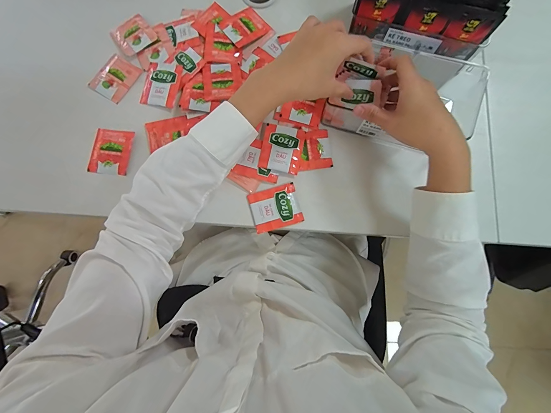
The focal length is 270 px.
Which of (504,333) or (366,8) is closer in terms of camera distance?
(366,8)

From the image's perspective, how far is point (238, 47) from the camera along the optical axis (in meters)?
0.467

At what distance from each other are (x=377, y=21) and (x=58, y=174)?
61.11 inches

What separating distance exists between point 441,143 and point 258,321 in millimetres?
312

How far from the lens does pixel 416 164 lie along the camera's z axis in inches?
16.79

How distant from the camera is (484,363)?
311 millimetres

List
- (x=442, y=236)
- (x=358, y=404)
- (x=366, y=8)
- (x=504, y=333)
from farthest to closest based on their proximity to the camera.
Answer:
(x=504, y=333) → (x=366, y=8) → (x=442, y=236) → (x=358, y=404)

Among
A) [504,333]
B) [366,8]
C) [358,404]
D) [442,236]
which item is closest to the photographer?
[358,404]

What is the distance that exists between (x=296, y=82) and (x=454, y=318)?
1.115 feet

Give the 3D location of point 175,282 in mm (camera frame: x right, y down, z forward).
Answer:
(-195, 149, 524)

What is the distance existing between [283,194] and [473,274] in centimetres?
26.6

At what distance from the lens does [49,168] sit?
1.299 meters

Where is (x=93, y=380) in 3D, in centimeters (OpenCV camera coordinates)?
(-14.9, 14.3, 22.0)

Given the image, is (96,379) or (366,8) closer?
(96,379)

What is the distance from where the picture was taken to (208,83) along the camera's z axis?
0.447m

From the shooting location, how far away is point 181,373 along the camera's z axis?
0.264 metres

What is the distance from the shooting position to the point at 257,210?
418 millimetres

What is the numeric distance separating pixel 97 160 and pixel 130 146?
5.6 cm

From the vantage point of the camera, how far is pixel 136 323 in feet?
0.902

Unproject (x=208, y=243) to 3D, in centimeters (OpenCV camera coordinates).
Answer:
(-12.8, 7.1, 51.2)

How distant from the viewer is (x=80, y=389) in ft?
0.692

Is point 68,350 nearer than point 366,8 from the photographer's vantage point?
Yes

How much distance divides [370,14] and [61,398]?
1.852 feet
